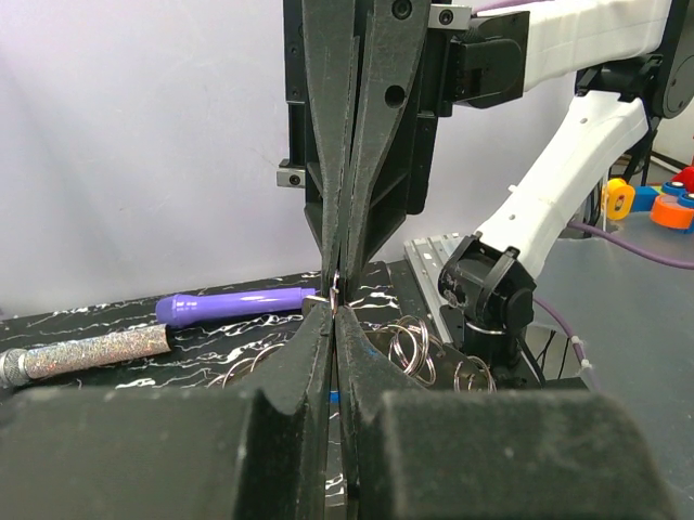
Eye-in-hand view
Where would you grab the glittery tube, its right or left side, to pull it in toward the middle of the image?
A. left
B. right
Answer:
B
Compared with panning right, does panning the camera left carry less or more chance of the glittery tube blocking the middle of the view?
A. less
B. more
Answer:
B
